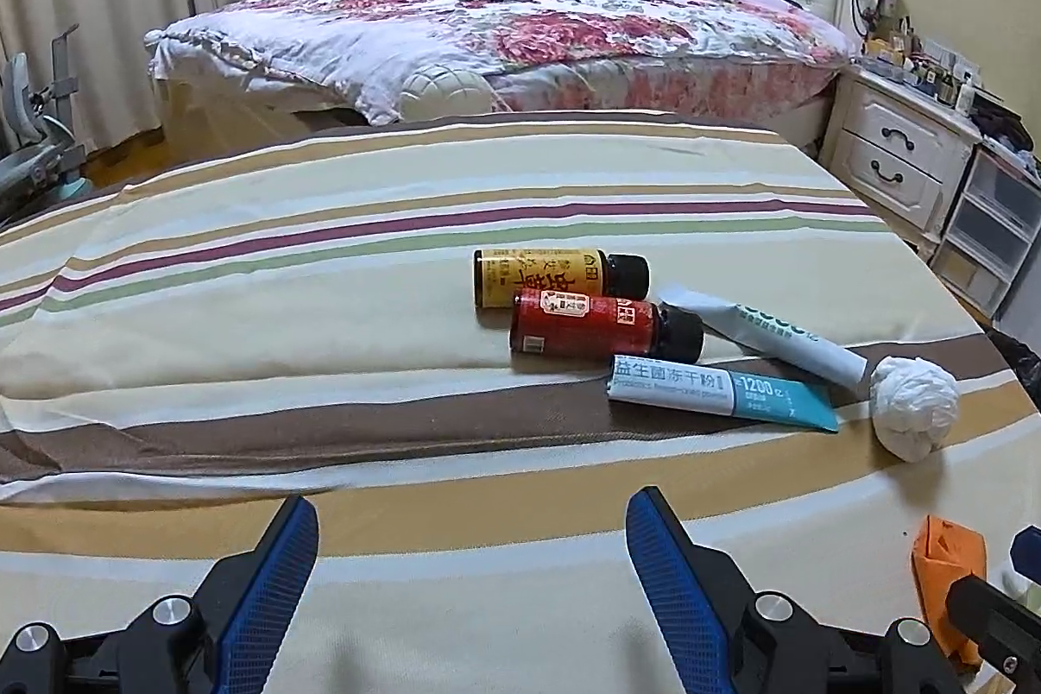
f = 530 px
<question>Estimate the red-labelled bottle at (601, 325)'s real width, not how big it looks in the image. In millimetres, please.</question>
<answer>24 millimetres, roughly.</answer>
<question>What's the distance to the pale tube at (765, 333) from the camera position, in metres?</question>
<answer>0.188 metres.</answer>
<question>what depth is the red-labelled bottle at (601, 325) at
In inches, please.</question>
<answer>Close to 7.2 inches.</answer>
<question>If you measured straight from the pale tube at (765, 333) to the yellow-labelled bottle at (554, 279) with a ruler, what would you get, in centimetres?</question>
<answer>It's about 8.8 centimetres.</answer>
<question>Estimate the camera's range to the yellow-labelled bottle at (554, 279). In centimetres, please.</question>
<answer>I'd estimate 20.3 centimetres.</answer>
